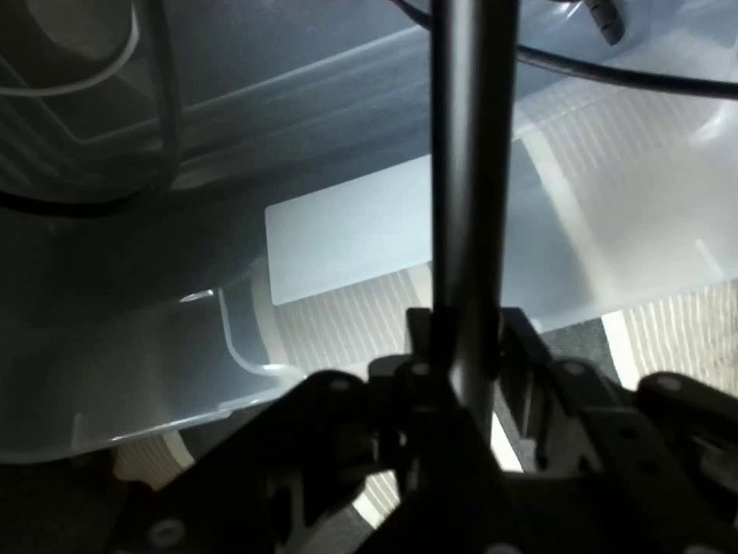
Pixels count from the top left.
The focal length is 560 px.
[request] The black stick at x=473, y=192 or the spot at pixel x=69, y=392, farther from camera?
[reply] The spot at pixel x=69, y=392.
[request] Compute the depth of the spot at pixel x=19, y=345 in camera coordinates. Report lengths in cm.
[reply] 27.2 centimetres.
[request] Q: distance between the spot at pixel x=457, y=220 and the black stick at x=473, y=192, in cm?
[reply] 0.8 centimetres.
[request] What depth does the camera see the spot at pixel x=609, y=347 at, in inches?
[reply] 11.1 inches.
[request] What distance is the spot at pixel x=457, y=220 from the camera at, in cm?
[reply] 13.5 centimetres.
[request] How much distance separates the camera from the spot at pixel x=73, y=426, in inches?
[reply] 10.0 inches.
